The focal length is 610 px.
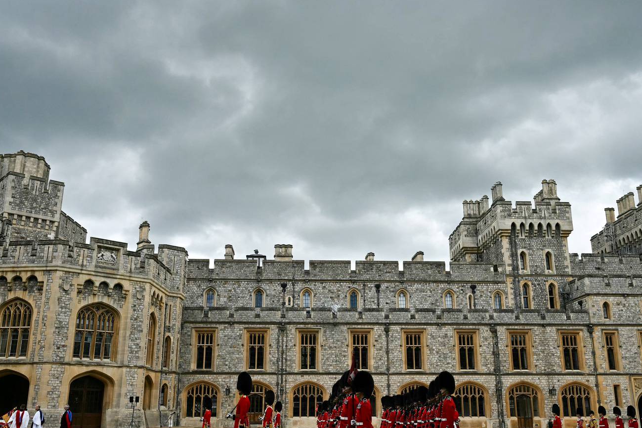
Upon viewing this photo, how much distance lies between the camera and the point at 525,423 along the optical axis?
35.7m

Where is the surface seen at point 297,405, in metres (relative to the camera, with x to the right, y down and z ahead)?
(-1.35, 11.23, 35.67)

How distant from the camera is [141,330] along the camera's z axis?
99.8 feet

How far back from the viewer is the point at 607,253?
52.9 metres

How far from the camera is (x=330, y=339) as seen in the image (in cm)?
3673

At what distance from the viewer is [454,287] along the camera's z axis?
41.9 meters

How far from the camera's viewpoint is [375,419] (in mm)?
35746

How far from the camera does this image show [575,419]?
35107 millimetres

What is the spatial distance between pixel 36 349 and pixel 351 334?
17.4 m

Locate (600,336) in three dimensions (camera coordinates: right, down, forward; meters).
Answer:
(17.18, 7.55, 36.77)

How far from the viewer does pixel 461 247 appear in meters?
49.6

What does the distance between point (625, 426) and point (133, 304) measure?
30669mm

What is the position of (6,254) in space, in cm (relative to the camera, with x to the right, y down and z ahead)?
(-1499, 193, 2926)

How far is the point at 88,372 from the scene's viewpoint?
28.6 meters

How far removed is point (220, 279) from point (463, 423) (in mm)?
18015

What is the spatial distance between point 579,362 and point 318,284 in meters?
17.2

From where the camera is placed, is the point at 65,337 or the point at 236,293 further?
the point at 236,293

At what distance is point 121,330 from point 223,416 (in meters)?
9.13

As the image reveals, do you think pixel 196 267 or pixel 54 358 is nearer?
pixel 54 358

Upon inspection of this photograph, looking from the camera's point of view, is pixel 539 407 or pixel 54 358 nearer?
pixel 54 358

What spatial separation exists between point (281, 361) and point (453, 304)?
13.0 m
